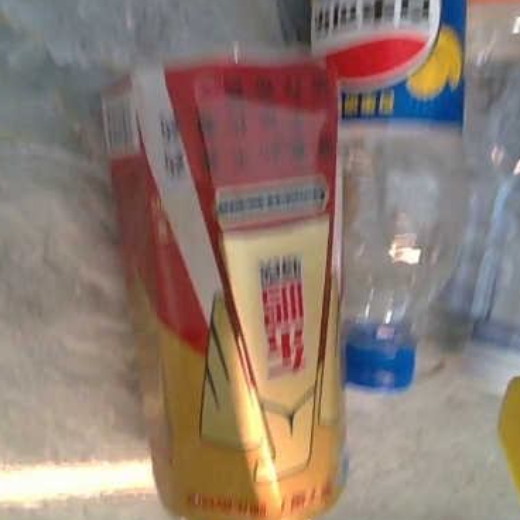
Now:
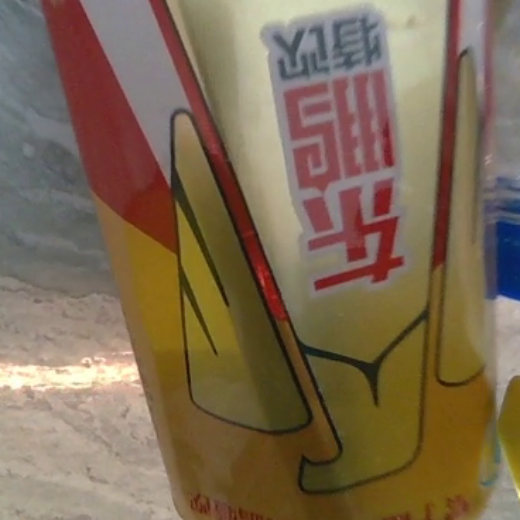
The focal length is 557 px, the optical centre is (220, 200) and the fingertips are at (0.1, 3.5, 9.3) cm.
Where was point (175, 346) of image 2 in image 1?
[196, 410]
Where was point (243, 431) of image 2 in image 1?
[227, 454]
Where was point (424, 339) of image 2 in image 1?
[313, 403]
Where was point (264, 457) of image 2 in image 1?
[236, 468]
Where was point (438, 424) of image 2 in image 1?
[318, 447]
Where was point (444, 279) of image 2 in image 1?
[322, 373]
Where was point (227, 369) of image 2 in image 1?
[223, 420]
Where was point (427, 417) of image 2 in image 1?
[313, 443]
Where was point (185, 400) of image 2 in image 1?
[196, 437]
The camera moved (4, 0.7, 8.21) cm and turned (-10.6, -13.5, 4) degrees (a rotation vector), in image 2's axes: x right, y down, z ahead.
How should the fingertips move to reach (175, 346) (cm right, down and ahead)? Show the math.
Match in image 1: (196, 410)
Lens distortion: small
Corrected for the turn = (196, 410) rotated by (10.6, 13.5, -4) degrees = (338, 298)
Shift in x = 338 − 175 = 163 px
Pixels from centre = 338 − 220 = 118 px
Depth = (focal length × move right − pixels from centre × move ahead) / shift = (557 × 4 − 118 × 8.21) / 163 = (2228 − 968.78) / 163 = 1259.22 / 163 = 7.7 cm
Right of the camera = (x − centre x) × depth / focal length = (175 − 220) × 7.7 / 557 = -0.6 cm
Down from the camera = (y − centre y) × depth / focal length = (346 − 200) × 7.7 / 557 = 2.0 cm
From the fingertips = (right, down, depth) − fingertips = (-0.6, 2.0, 7.7) − (0.1, 3.5, 9.3) = (-0.7, -1.5, -1.6) cm
Is that point where the fingertips would close? no
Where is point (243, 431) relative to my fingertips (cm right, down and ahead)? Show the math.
Match in image 1: (227, 454)
Lens distortion: small
Corrected for the turn = (227, 454) rotated by (10.6, 13.5, -4) degrees = (371, 338)
Shift in x = 371 − 243 = 128 px
Pixels from centre = 371 − 220 = 151 px
Depth = (focal length × move right − pixels from centre × move ahead) / shift = (557 × 4 − 151 × 8.21) / 128 = (2228 − 1239.71) / 128 = 988.29 / 128 = 7.7 cm
Right of the camera = (x − centre x) × depth / focal length = (243 − 220) × 7.7 / 557 = 0.3 cm
Down from the camera = (y − centre y) × depth / focal length = (431 − 200) × 7.7 / 557 = 3.2 cm
From the fingertips = (right, down, depth) − fingertips = (0.3, 3.2, 7.7) − (0.1, 3.5, 9.3) = (0.2, -0.3, -1.6) cm
Is that point where the fingertips would close? yes
